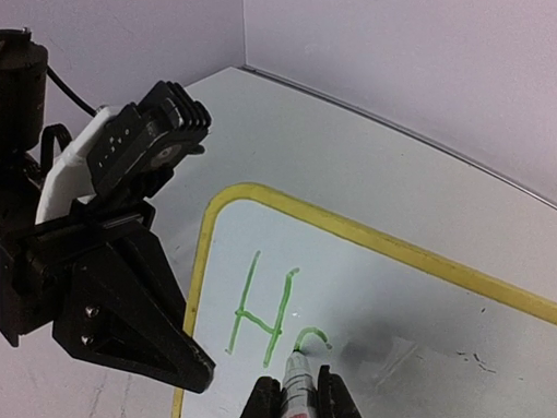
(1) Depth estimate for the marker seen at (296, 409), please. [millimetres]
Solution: Around 73mm.
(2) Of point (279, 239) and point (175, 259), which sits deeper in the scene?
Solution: I'd go with point (175, 259).
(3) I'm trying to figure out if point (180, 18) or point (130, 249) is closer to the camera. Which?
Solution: I'd say point (130, 249).
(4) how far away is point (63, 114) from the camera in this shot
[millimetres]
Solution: The camera is 500mm from point (63, 114).
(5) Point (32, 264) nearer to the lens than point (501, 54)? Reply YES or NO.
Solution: YES
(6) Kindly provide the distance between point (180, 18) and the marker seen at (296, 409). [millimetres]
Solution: It's about 652mm.
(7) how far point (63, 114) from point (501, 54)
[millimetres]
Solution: Close to 626mm.
